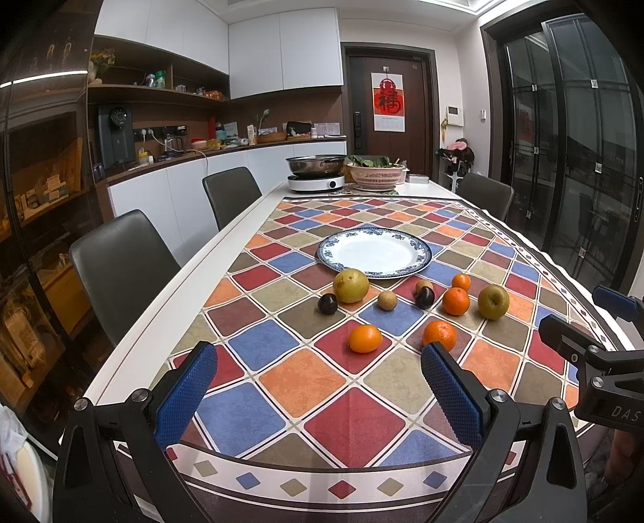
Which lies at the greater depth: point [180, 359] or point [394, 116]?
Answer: point [394, 116]
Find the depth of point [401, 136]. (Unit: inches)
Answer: 85.7 in
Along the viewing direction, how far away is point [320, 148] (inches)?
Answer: 75.8 in
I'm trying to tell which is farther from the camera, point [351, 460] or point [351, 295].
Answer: point [351, 295]
